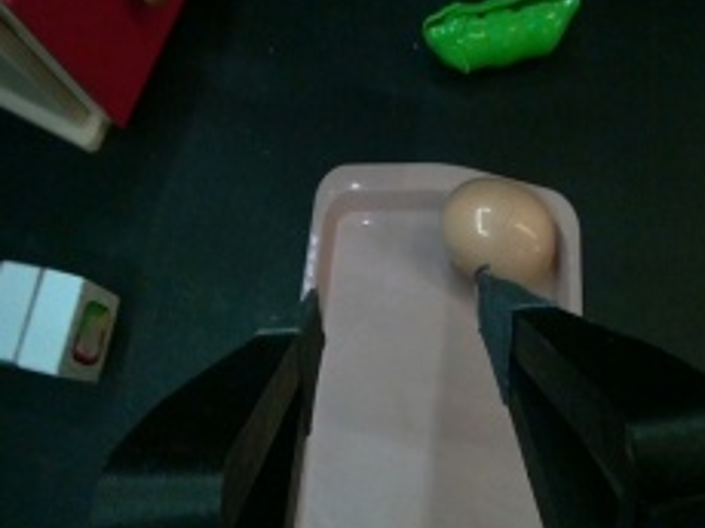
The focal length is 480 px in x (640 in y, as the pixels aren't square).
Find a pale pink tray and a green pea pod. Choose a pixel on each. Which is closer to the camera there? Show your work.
Pale pink tray: pixel (400, 449), depth ≈ 25.0 cm
Green pea pod: pixel (504, 26), depth ≈ 28.8 cm
Comparison: 25.0 < 28.8
Answer: pale pink tray
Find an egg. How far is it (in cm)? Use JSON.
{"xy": [498, 228], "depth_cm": 24.2}
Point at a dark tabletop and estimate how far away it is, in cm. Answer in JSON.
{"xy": [675, 112], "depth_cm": 29.7}
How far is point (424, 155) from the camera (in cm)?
29.4
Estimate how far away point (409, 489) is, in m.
0.245
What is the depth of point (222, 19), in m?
0.323
